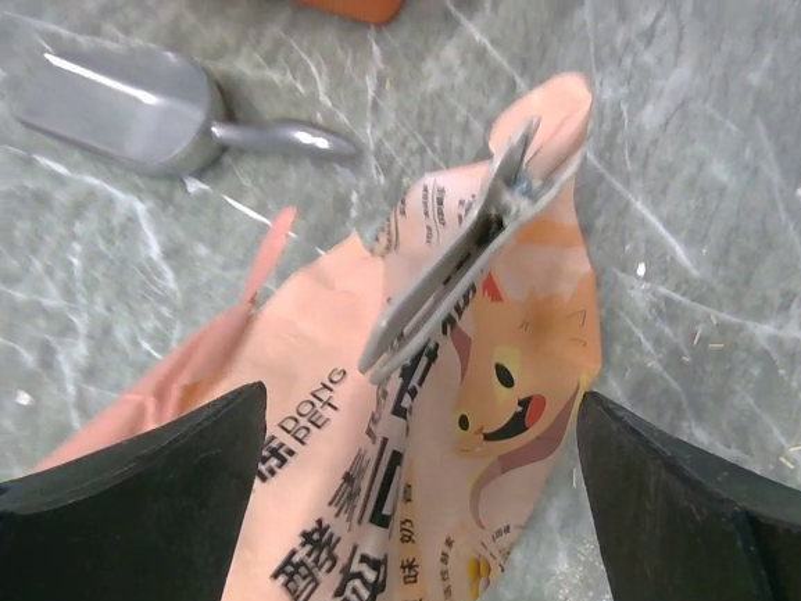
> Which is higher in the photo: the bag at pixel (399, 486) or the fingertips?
the fingertips
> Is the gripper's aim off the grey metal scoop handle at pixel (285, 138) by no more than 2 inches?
no
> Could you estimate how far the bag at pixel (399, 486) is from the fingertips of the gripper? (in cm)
2.7 centimetres
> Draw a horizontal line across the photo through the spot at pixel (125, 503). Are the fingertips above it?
yes
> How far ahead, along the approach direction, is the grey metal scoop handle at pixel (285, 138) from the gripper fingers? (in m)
0.205 metres
